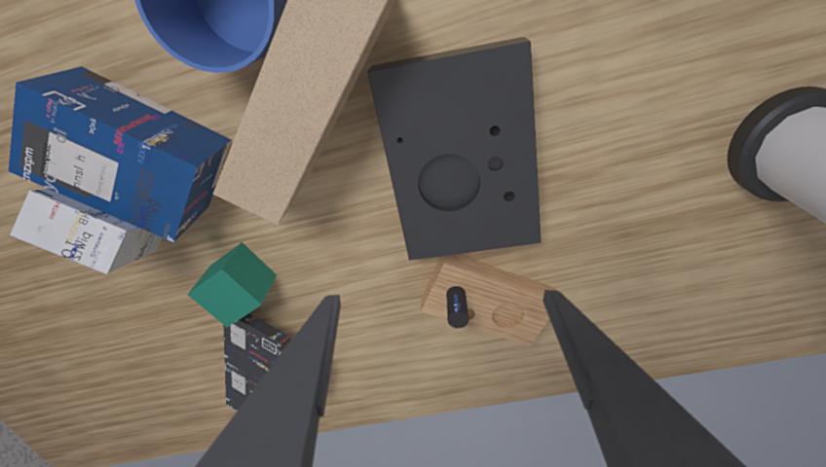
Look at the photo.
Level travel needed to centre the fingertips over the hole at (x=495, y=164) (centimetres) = 7.0
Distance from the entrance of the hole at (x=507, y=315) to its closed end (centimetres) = 0.7
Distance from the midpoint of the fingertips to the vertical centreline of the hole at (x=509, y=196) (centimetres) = 10.0
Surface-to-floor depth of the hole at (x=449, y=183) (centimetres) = 0.9
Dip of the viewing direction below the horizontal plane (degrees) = 61
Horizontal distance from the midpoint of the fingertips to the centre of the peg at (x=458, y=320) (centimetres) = 18.5
